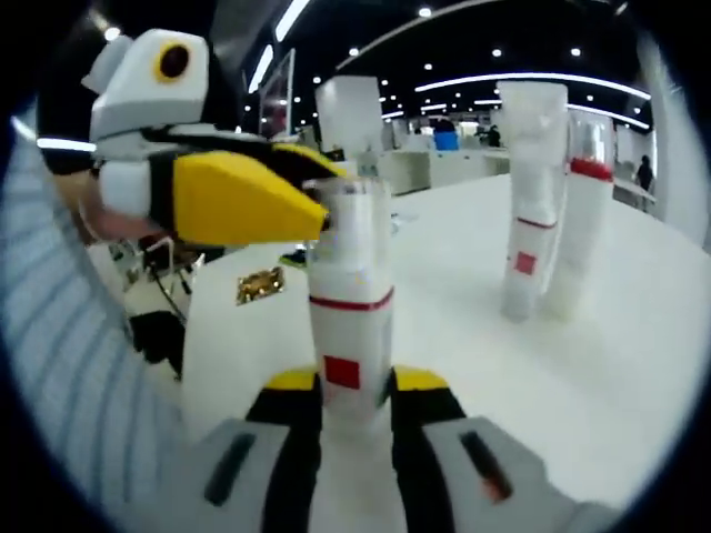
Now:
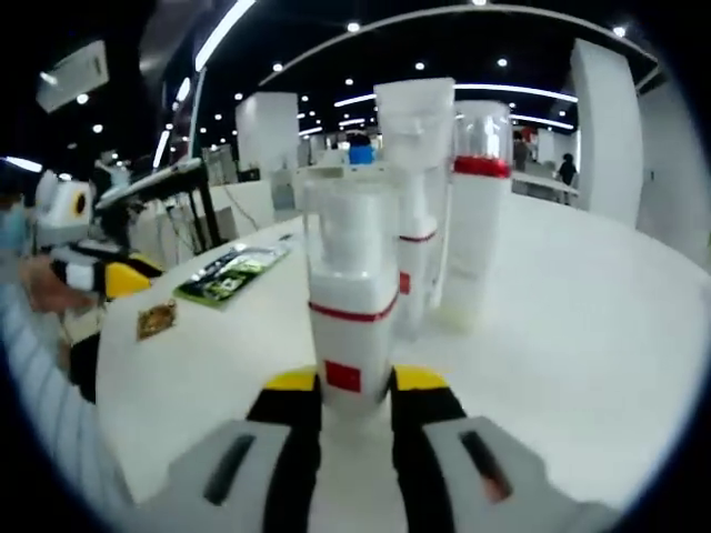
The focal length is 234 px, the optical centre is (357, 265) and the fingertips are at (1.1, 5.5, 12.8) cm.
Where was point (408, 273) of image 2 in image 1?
[532, 255]
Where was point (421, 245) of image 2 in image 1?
[546, 232]
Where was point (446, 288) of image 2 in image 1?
[555, 275]
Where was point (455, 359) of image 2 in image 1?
[552, 347]
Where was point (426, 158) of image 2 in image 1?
[547, 155]
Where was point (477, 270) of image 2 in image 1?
[583, 262]
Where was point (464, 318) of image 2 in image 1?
[568, 307]
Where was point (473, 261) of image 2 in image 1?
[581, 253]
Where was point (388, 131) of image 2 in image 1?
[511, 127]
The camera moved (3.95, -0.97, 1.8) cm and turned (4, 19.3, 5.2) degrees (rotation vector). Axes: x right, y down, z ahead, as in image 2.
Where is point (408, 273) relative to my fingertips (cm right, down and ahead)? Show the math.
Same point in image 1: (532, 255)
Lens distortion: too large to triangulate
Depth by eye ≈ 14.3 cm
Right of the camera = (x - centre x) × depth / focal length = (408 - 357) × 14.3 / 234 = 3.1 cm
Down from the camera = (y - centre y) × depth / focal length = (273 - 265) × 14.3 / 234 = 0.5 cm
Offset = (right, down, depth) - fingertips = (3.1, 0.5, 14.3) - (1.1, 5.5, 12.8) = (2.0, -5.0, 1.5) cm
Is that point where the fingertips would close? no
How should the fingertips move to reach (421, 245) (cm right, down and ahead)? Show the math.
Same point in image 1: (546, 232)
Lens distortion: too large to triangulate
Depth by eye ≈ 13.3 cm
Right of the camera ≈ 3.8 cm
Down from the camera ≈ -1.1 cm
Offset = (right, down, depth) - fingertips = (3.8, -1.1, 13.3) - (1.1, 5.5, 12.8) = (2.7, -6.6, 0.5) cm
Is that point where the fingertips would close? no
